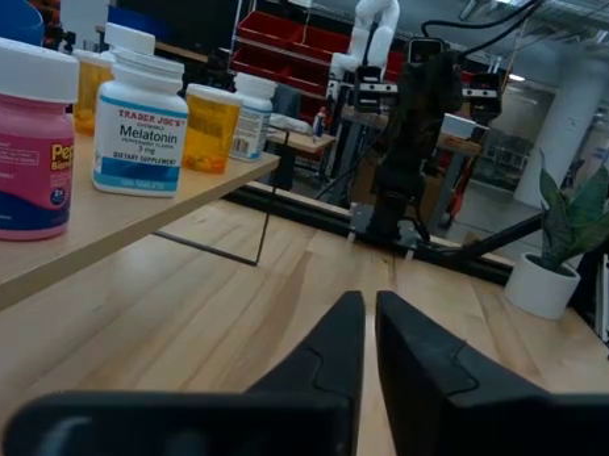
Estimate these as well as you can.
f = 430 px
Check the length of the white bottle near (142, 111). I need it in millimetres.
79 mm.
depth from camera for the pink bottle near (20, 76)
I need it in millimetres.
160 mm.
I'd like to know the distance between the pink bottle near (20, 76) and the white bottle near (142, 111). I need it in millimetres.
81 mm.
